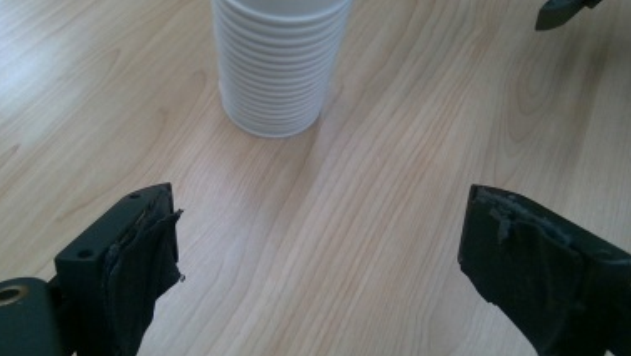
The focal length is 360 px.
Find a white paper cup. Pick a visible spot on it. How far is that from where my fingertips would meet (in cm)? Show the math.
Where the fingertips would meet: at (314, 219), depth ≈ 11.2 cm
White paper cup: at (277, 34), depth ≈ 16.8 cm
Forward = object depth - fingertip depth = 16.8 - 11.2 = 5.6 cm
Right of the fingertips ≈ -1.2 cm
Down from the fingertips ≈ -8.3 cm
Total distance = √(forward² + right² + down²) = √(5.6² + (-1.2)² + (-8.3)²) = 10.1 cm
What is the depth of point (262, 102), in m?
0.214
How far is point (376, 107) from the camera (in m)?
0.263
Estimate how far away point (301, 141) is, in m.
0.246
